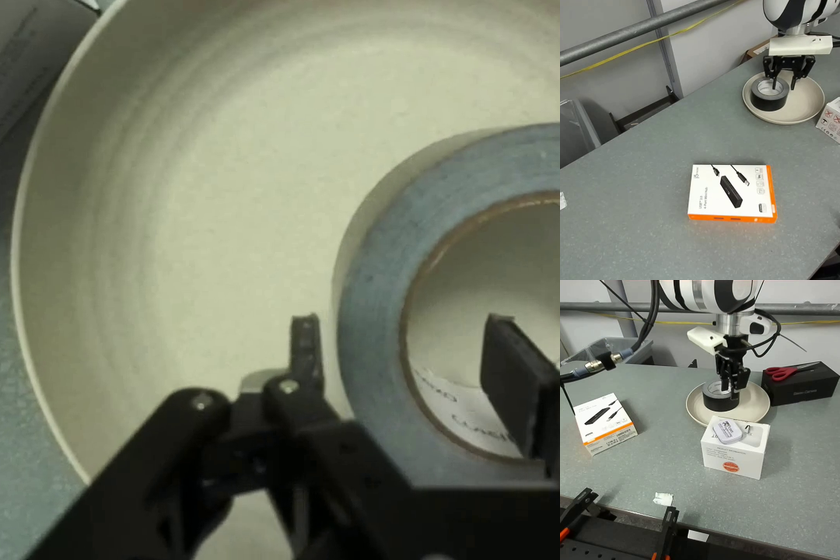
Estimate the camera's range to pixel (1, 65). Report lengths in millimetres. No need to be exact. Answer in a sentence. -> Pixel (1, 65) has a depth from the camera of 169 mm.
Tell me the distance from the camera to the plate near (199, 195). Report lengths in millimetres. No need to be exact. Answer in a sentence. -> From the look of it, the plate near (199, 195) is 212 mm from the camera.
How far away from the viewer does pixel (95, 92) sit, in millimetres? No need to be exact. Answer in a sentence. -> The range from the camera to pixel (95, 92) is 194 mm.
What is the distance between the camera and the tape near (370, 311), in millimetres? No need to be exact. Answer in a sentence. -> The tape near (370, 311) has a depth from the camera of 156 mm.
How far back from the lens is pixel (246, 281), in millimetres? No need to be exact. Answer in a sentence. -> The camera depth at pixel (246, 281) is 219 mm.
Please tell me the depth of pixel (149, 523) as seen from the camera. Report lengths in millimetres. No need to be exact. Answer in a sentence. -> Pixel (149, 523) lies at roughly 86 mm from the camera.
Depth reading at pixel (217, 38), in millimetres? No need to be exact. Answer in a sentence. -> Seen from the camera, pixel (217, 38) lies at a depth of 196 mm.
